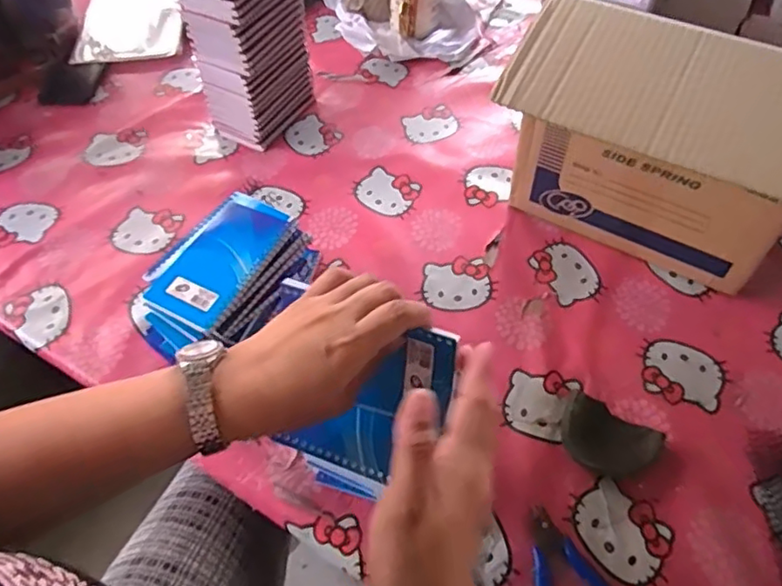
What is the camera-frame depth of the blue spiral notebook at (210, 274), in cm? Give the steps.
Edges: (265, 202), (171, 319)
Physical span parallel to the image plane ≈ 14.6 cm
Span in the image = sqrt((265 - 171)^2 + (319 - 202)^2) = 150 px
Focal length ≈ 590 px
Depth = focal length * physical span / span in the image = 590 * 14.6 / 150 = 57.4 cm
